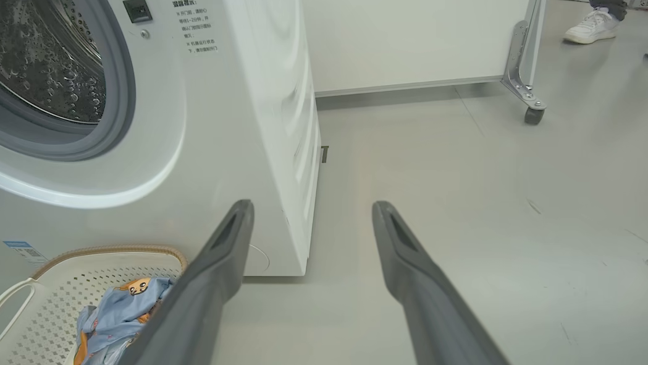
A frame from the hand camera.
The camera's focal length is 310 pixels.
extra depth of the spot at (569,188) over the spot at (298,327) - 16.9 cm.
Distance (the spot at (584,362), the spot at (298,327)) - 39.8 cm.
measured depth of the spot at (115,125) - 34.3 cm.
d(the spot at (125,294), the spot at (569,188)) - 85.5 cm.
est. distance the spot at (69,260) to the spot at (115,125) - 28.5 cm.
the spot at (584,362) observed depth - 41.8 cm.
